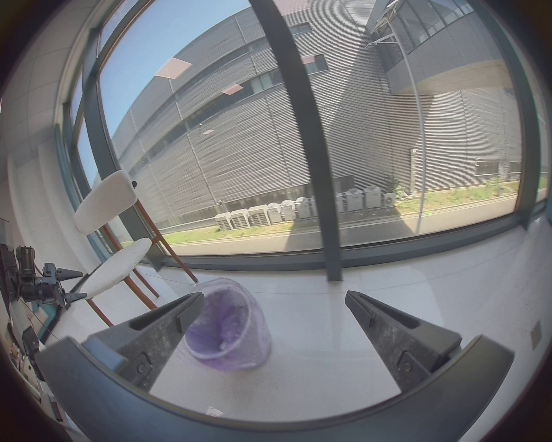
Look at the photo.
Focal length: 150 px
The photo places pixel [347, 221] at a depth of 0.630 meters.
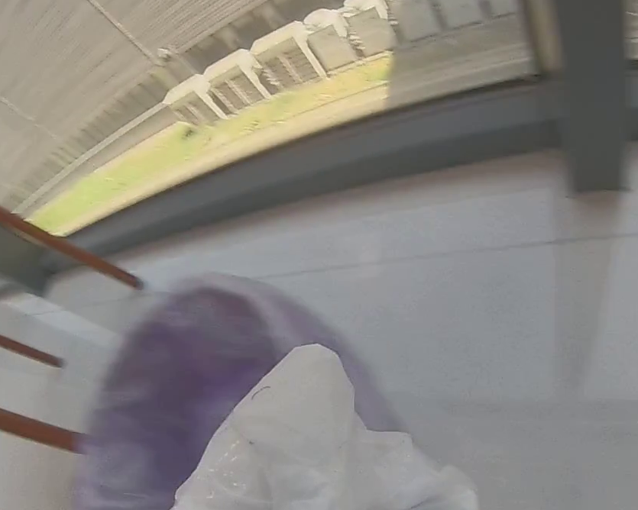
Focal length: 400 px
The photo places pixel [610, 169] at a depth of 0.379 meters.
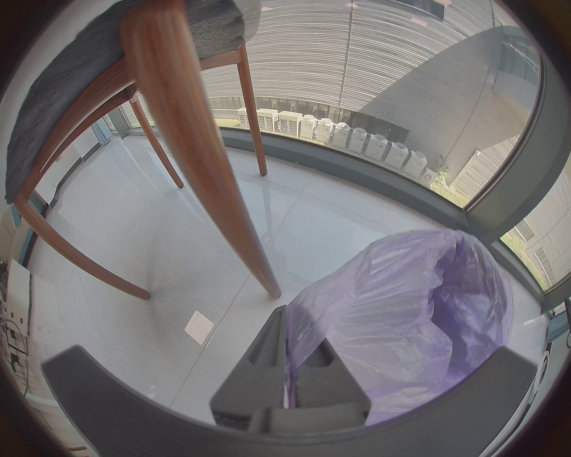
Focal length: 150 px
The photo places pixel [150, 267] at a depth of 0.359 meters.
